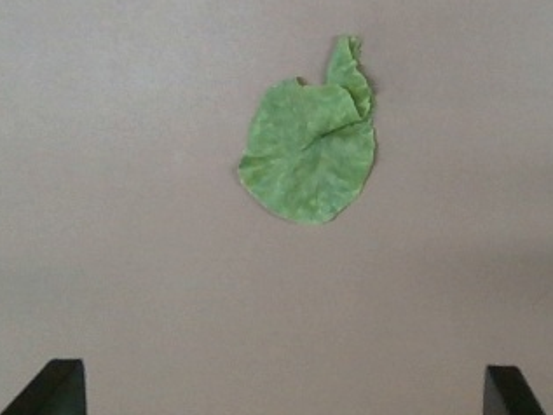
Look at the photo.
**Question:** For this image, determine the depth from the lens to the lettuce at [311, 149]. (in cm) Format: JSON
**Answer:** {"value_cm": 53.5}

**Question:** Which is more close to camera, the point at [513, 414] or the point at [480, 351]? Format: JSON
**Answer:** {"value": "point at [513, 414]"}

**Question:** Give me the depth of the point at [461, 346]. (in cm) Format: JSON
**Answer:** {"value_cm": 54.9}

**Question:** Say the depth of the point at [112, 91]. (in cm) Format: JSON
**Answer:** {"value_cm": 55.3}

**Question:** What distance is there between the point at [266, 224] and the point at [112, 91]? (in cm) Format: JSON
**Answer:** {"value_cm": 16.4}

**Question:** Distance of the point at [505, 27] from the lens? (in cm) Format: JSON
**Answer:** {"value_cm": 50.4}

